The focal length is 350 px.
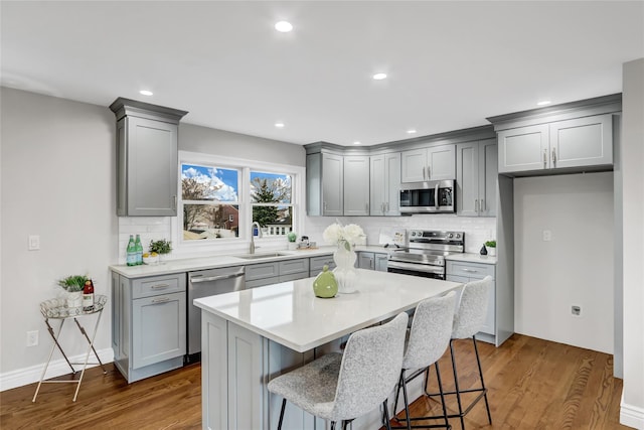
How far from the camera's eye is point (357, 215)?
207 inches

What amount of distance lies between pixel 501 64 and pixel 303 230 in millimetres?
3407

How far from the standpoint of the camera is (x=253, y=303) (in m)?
2.08

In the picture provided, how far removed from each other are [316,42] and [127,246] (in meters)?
2.70

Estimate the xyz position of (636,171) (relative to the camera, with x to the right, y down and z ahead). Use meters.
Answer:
(2.09, -0.29, 2.32)

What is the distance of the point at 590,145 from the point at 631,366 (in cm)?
184

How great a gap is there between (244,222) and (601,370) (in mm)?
4025

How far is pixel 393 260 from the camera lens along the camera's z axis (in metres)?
4.57

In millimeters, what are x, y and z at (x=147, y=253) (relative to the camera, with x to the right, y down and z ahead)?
(-1768, 387, 3529)

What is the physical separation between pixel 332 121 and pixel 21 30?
2.60m

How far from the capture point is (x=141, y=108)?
3250 millimetres

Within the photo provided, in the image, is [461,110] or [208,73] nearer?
[208,73]

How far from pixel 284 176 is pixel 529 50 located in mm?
3484

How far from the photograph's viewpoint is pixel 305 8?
1.75 m

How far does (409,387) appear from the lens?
2592 millimetres

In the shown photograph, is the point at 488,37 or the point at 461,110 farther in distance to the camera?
the point at 461,110

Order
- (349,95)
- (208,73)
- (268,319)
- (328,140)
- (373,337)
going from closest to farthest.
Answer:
1. (373,337)
2. (268,319)
3. (208,73)
4. (349,95)
5. (328,140)

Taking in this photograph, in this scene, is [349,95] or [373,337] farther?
[349,95]

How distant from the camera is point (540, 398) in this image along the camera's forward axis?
270 cm

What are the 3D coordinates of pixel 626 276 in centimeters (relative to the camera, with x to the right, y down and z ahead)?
(208, 42, 238)

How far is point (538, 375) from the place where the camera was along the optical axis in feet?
10.1

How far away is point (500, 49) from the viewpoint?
7.15ft

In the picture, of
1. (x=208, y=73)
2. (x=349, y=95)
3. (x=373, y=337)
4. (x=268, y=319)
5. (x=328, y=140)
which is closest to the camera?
(x=373, y=337)
